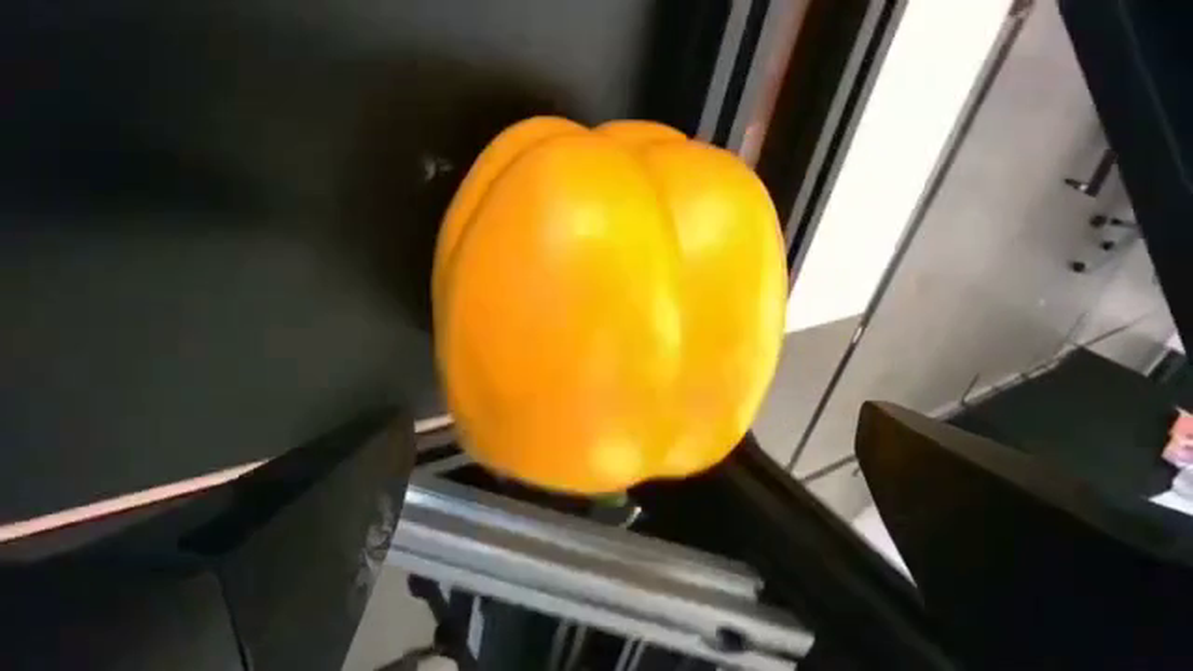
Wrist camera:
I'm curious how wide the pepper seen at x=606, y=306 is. 7.8 centimeters
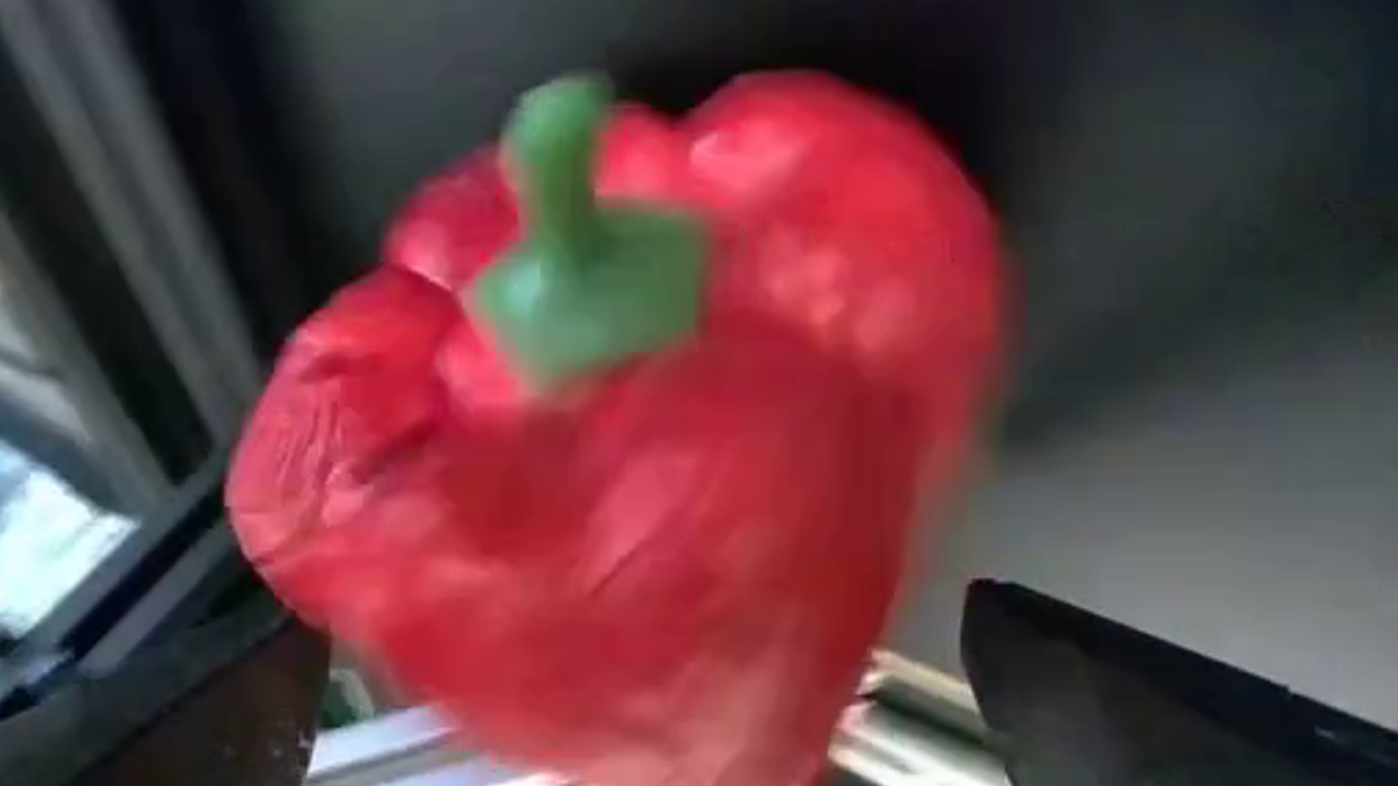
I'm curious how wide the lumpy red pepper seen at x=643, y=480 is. 6.0 centimeters
